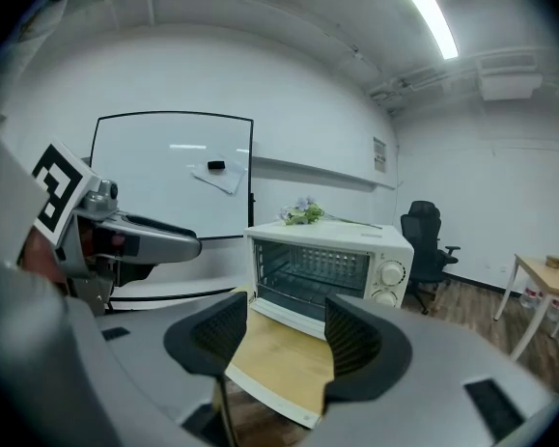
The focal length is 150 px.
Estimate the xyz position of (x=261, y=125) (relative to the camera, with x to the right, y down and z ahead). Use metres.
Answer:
(-0.173, -0.885, 1.161)

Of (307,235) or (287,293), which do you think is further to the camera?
(287,293)

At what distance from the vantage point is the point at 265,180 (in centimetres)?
140.1

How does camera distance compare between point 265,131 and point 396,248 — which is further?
point 265,131

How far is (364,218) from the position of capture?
7.034ft

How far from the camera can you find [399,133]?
2086mm

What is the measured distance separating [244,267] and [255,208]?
1.987 ft

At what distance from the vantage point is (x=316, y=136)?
1.416m

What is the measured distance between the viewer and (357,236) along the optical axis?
0.978 ft

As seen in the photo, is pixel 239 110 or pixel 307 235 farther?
pixel 239 110

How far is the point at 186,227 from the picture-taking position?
0.900 meters

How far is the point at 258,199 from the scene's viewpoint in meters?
1.398

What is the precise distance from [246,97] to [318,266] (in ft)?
4.861

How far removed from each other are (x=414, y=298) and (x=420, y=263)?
0.463 m

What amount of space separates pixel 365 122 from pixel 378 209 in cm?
148.5

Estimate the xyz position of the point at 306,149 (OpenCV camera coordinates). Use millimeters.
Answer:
(273, -768, 1386)

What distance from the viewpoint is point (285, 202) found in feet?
5.013
